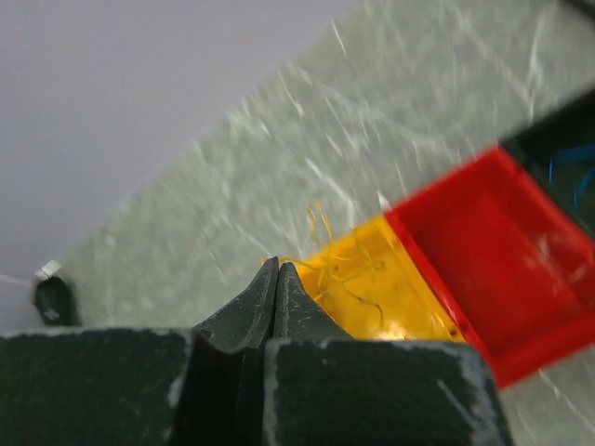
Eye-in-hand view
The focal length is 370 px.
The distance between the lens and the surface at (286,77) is 55.6 cm.
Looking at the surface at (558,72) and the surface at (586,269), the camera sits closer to the surface at (586,269).
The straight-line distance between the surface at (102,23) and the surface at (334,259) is 37.2 cm.
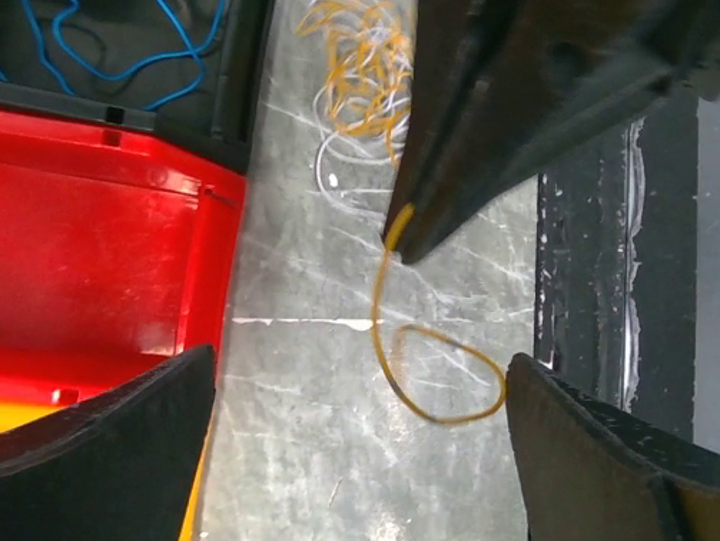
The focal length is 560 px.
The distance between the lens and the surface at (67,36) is 31.7 cm.
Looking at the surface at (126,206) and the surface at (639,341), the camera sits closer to the surface at (126,206).
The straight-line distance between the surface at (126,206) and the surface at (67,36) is 9.7 cm.
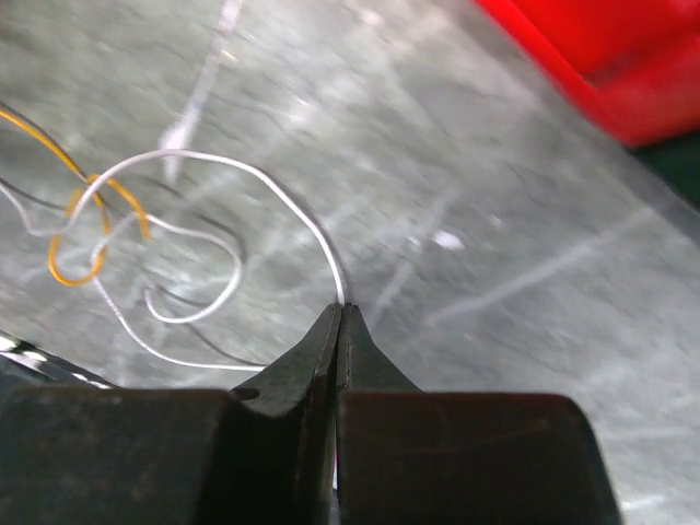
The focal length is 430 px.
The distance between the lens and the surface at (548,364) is 15.2 cm.
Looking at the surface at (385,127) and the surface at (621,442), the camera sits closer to the surface at (385,127).
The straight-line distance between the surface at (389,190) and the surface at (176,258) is 7.8 cm.
